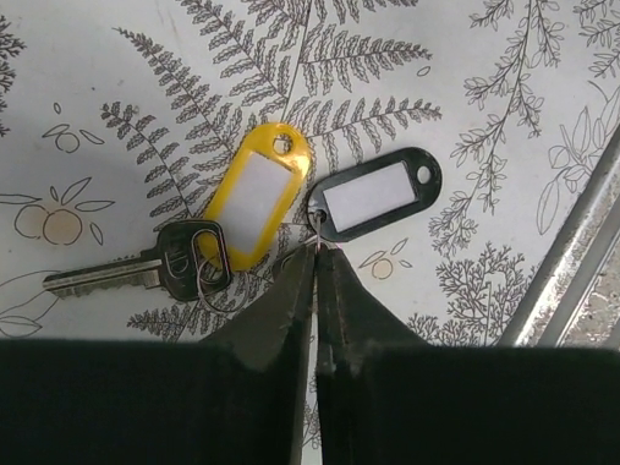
The key at (169, 266) sits 14.1 centimetres from the camera.
In real life, the yellow tag at (262, 184) is about 4.2 centimetres long.
For the yellow tag at (262, 184), the width is 2.2 centimetres.
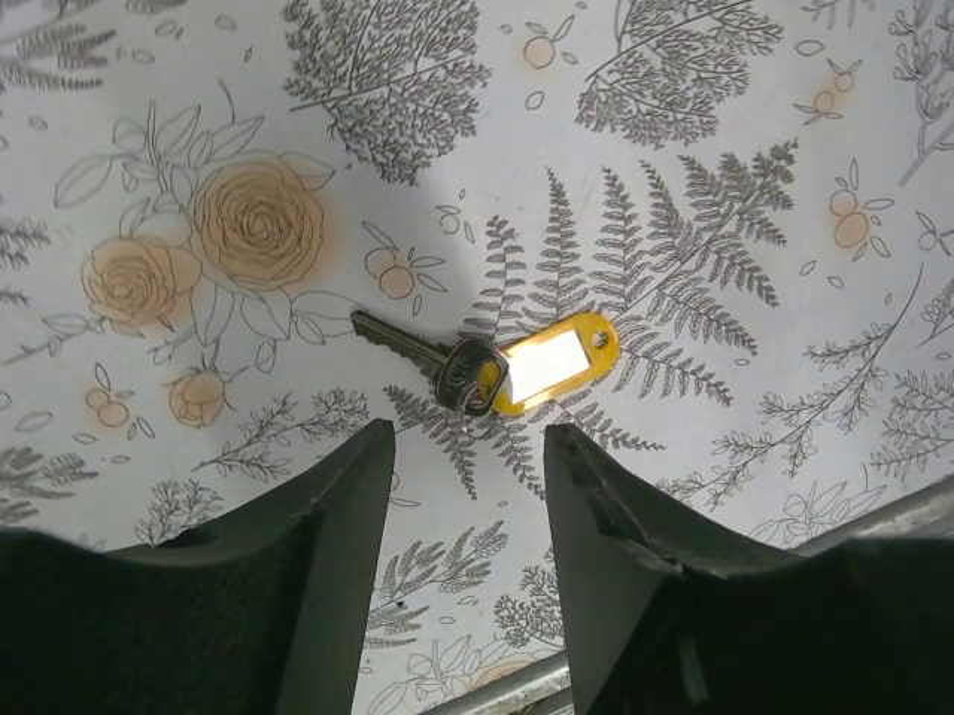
The yellow key at (571, 353) sits 19.1 centimetres from the camera.
In real life, the yellow key at (571, 353) is about 4.0 centimetres long.
For the yellow key at (571, 353), the width is 2.2 centimetres.
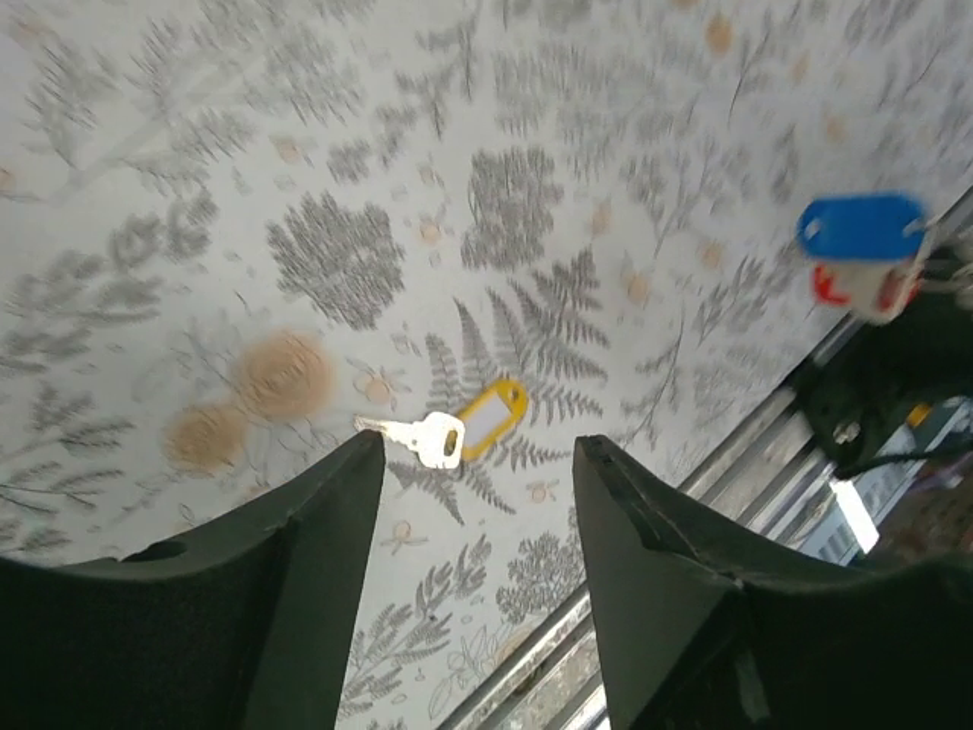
The yellow-capped key at (497, 409) sits 29.7 centimetres from the camera.
In real life, the yellow-capped key at (497, 409) is about 4.1 centimetres long.
For the yellow-capped key at (497, 409), the width is 2.2 centimetres.
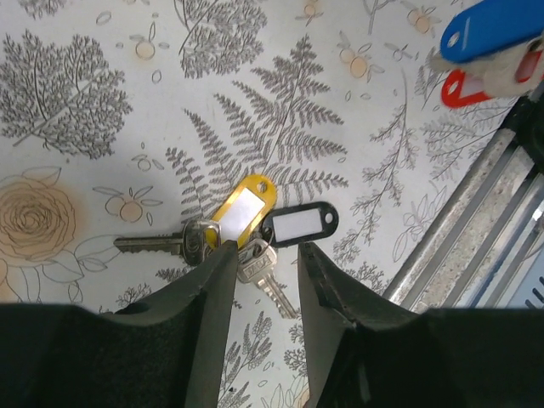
The key at (257, 257) sits 18.6 centimetres from the camera.
